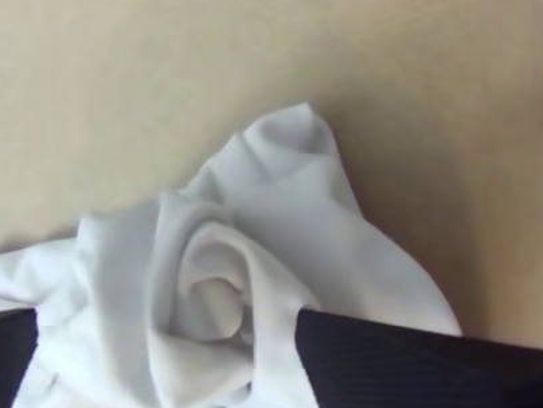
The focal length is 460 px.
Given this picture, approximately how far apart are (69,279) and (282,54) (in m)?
0.15

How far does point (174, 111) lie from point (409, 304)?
12.6 cm

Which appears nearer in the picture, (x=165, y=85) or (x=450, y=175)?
(x=450, y=175)

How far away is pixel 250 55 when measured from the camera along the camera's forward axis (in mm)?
177

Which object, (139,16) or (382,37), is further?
(139,16)

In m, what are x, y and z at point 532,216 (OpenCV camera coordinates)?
(0.095, 0.004, 0.147)

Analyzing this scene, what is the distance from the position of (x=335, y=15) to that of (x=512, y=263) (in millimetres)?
110

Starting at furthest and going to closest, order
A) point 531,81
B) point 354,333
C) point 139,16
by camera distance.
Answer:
1. point 139,16
2. point 531,81
3. point 354,333

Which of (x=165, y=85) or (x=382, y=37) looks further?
(x=165, y=85)

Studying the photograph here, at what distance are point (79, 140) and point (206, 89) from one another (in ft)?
0.26

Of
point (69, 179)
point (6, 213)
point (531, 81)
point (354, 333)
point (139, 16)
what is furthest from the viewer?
point (6, 213)

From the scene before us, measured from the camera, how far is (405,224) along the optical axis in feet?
0.54

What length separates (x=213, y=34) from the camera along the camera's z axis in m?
0.18

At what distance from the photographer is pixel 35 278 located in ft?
0.75

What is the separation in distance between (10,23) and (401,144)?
0.741ft

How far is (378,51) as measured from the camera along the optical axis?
0.521 feet

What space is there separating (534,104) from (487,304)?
7.3cm

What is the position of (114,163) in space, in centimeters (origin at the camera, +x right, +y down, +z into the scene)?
(-7.5, -2.0, 21.2)

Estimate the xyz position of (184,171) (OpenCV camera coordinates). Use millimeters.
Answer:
(-37, -14, 197)

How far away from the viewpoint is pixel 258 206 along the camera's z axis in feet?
0.47

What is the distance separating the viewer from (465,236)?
6.21 inches

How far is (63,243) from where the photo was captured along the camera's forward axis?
22.9 cm

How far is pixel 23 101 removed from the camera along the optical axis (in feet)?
0.76
